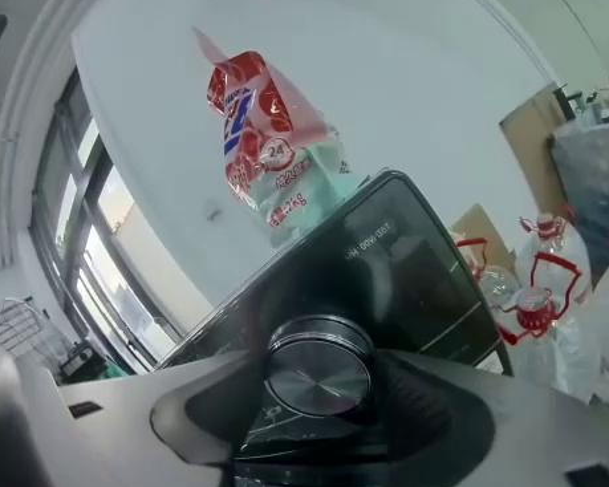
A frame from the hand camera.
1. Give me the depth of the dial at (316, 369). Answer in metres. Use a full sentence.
Relative to the camera, the dial at (316, 369) sits at a depth of 0.092 metres.
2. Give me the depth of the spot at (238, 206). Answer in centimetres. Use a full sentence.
The spot at (238, 206) has a depth from the camera of 94.4 centimetres.
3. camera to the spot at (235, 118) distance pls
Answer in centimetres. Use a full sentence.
Seen from the camera, the spot at (235, 118) lies at a depth of 20.6 centimetres.
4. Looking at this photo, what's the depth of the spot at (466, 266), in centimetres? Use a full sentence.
In this image, the depth of the spot at (466, 266) is roughly 9.4 centimetres.
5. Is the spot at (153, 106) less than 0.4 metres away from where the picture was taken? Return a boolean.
False
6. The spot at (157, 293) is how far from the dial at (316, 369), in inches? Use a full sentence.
The dial at (316, 369) and the spot at (157, 293) are 83.7 inches apart.
